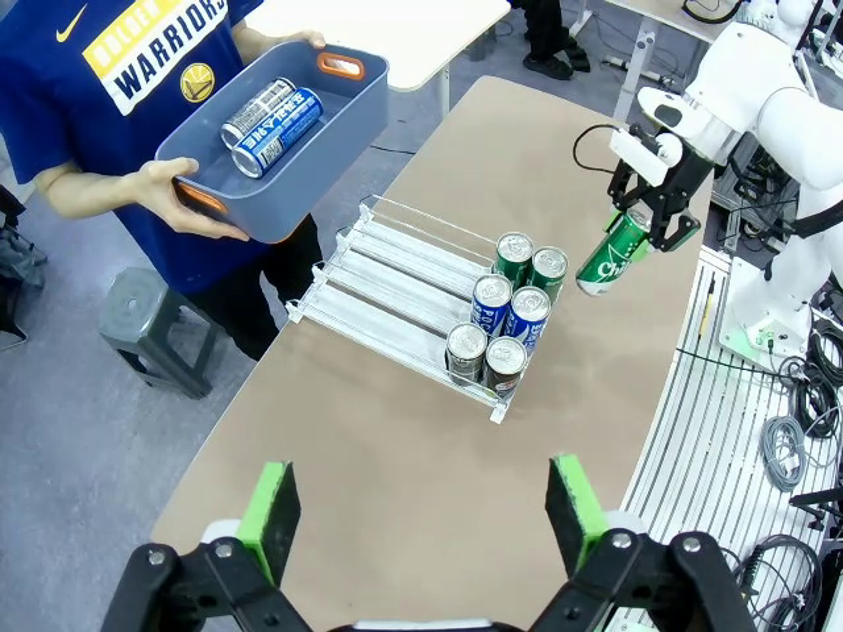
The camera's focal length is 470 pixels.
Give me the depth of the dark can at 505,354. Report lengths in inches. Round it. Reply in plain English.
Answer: Approximately 23 in.
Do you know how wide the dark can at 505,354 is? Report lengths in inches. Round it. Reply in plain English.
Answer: About 2 in, judging by the image.
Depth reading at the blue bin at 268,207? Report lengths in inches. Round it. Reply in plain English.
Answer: That's 20 in.
